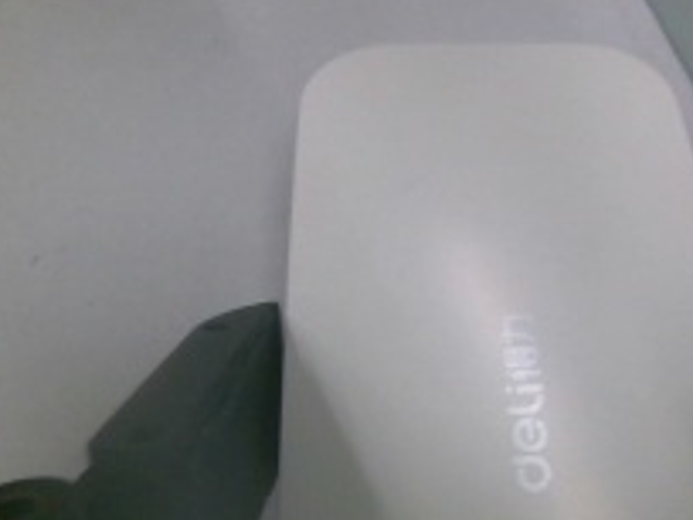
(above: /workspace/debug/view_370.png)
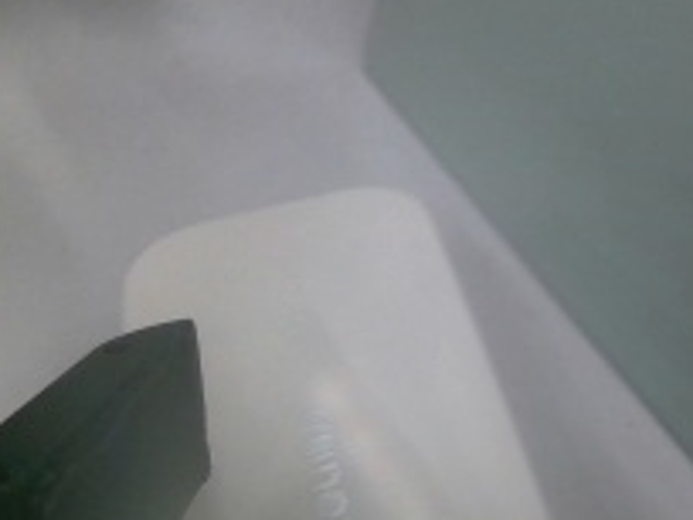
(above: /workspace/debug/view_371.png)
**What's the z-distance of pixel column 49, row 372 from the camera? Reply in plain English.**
The camera is separated from pixel column 49, row 372 by 6.6 in.

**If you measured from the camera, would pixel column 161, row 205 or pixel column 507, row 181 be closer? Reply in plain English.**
Depth-wise, of pixel column 161, row 205 and pixel column 507, row 181, the nearer is pixel column 507, row 181.

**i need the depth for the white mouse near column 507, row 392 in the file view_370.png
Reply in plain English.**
Relative to the camera, the white mouse near column 507, row 392 in the file view_370.png sits at a depth of 3.1 in.

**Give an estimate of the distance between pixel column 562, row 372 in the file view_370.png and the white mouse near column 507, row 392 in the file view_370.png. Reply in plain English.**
Going straight from pixel column 562, row 372 in the file view_370.png to the white mouse near column 507, row 392 in the file view_370.png covers 0.3 in.

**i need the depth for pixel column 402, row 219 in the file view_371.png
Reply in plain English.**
The distance between the lens and pixel column 402, row 219 in the file view_371.png is 6.3 in.

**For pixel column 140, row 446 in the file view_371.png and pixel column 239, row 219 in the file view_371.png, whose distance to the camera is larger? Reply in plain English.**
Of the pair pixel column 140, row 446 in the file view_371.png and pixel column 239, row 219 in the file view_371.png, the one farther out is pixel column 239, row 219 in the file view_371.png.

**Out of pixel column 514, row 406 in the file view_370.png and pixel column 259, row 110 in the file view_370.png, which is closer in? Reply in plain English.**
Of pixel column 514, row 406 in the file view_370.png and pixel column 259, row 110 in the file view_370.png, the lower depth value goes to pixel column 514, row 406 in the file view_370.png.

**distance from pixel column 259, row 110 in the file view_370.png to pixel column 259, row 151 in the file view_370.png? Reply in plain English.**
A string stretched from pixel column 259, row 110 in the file view_370.png to pixel column 259, row 151 in the file view_370.png would measure 0.4 in.

